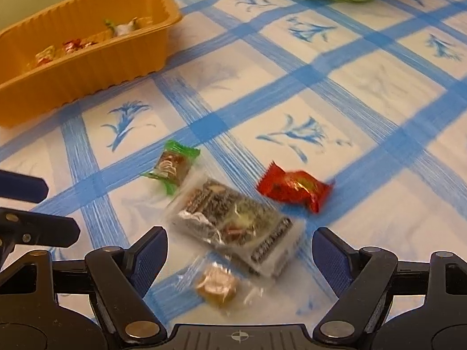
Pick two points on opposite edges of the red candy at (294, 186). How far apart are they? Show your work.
Real span ≈ 4.5 cm
Edge pixels: (263, 177), (326, 197)
Span in the image = sqrt((326 - 263)^2 + (197 - 177)^2) = 66 px
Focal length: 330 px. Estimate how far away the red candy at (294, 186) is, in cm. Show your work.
Distance from the camera = focal length * real span / span in the image = 330 * 4.5 / 66 = 22.5 cm
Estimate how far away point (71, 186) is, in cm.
26.1
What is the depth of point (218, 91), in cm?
31.7
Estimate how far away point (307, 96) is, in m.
0.295
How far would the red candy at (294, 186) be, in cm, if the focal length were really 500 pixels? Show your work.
Distance from the camera = focal length * real span / span in the image = 500 * 4.5 / 66 = 34.1 cm
